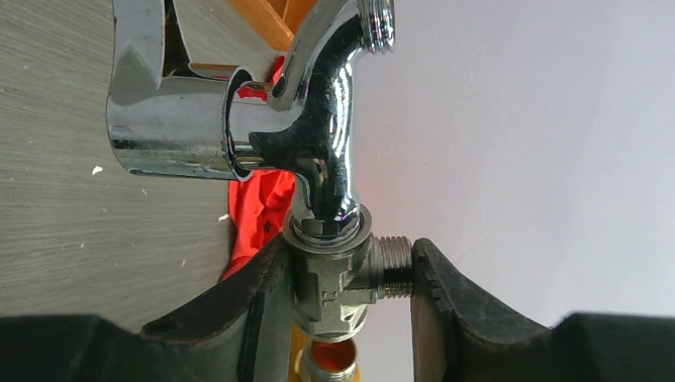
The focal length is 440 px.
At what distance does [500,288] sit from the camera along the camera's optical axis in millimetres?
784

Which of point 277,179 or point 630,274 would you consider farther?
point 630,274

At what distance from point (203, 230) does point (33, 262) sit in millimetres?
224

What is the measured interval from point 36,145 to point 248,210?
12.76 inches

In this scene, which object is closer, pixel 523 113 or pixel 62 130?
pixel 62 130

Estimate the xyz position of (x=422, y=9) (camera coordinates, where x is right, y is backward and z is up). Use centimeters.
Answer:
(16.5, -83.4, 34.8)

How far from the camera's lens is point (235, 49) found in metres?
0.516

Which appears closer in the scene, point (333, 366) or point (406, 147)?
point (333, 366)

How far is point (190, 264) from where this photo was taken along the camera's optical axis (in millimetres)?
531

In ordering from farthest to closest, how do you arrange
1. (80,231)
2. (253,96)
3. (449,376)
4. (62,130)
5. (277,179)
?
(277,179), (80,231), (62,130), (253,96), (449,376)

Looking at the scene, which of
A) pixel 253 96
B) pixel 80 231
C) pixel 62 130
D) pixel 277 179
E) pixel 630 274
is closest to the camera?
pixel 253 96

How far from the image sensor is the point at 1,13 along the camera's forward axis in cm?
26.5

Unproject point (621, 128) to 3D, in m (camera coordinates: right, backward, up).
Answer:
(0.501, -0.744, 0.109)

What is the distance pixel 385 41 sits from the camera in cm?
10.0

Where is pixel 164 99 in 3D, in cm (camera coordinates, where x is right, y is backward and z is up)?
(-3.9, -10.1, 2.1)

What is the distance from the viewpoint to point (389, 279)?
130 mm

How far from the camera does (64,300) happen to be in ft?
1.174

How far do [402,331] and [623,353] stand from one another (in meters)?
0.838

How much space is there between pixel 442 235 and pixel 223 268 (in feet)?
1.335

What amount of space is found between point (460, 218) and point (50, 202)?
65.2cm

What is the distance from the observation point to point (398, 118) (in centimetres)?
83.8

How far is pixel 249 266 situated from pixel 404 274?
45mm

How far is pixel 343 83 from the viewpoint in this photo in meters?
0.103
